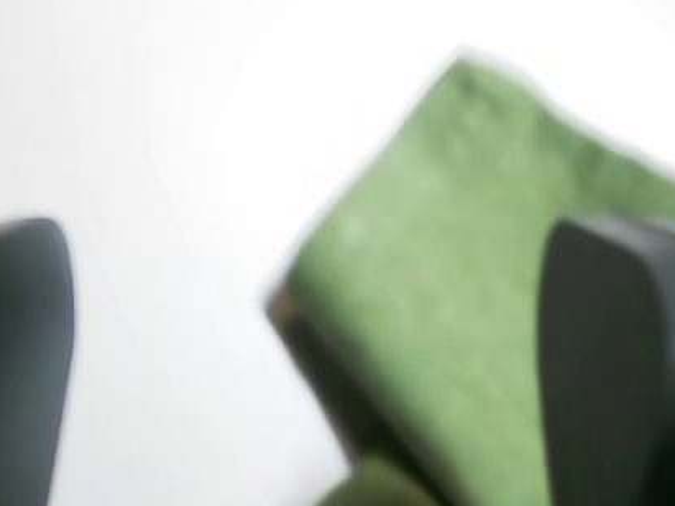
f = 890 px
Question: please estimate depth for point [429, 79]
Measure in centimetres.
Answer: approximately 20.7 centimetres

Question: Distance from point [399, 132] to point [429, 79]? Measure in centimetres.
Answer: approximately 1.8 centimetres

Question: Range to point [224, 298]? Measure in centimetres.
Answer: approximately 17.9 centimetres

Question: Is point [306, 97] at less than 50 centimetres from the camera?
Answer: yes

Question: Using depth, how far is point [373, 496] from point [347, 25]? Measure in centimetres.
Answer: approximately 10.9 centimetres

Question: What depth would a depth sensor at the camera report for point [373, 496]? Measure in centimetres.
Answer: approximately 16.2 centimetres

